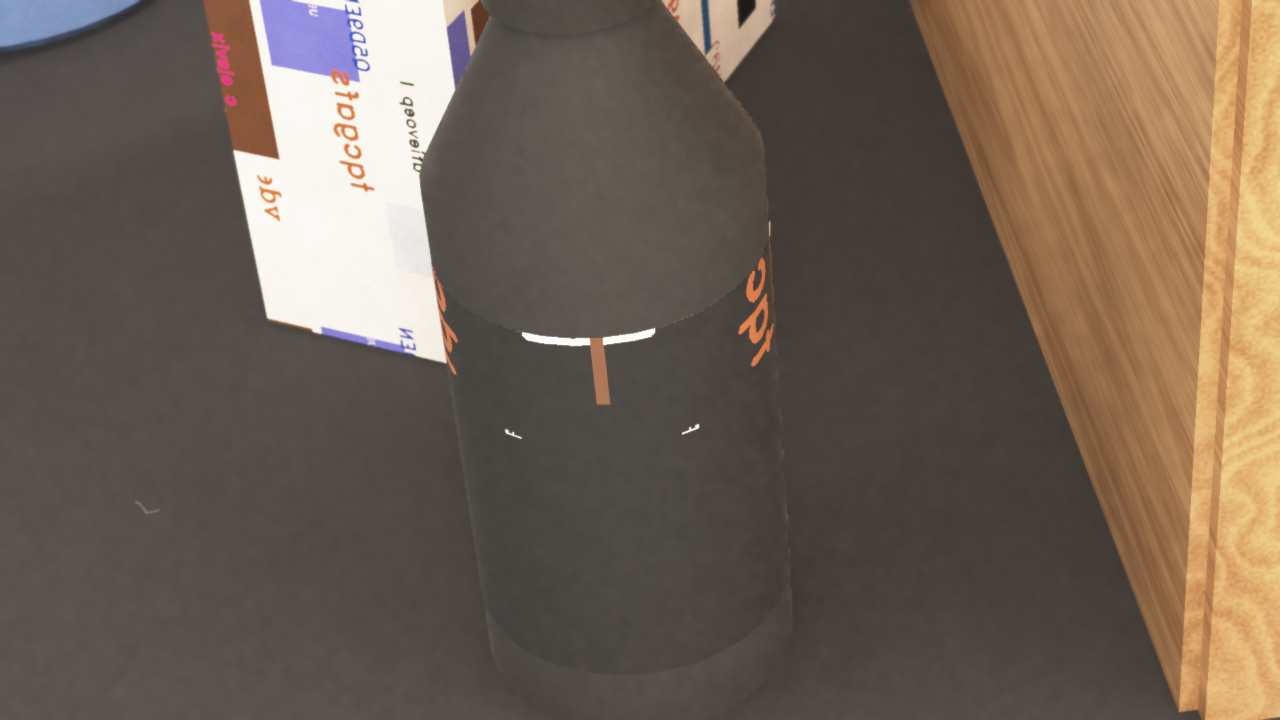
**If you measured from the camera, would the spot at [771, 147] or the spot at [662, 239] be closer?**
the spot at [662, 239]

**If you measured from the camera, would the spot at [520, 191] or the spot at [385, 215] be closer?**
the spot at [520, 191]

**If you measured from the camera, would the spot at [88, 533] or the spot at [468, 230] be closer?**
the spot at [468, 230]

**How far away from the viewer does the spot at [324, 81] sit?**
approximately 57 cm

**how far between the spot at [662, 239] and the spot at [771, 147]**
approximately 22 cm

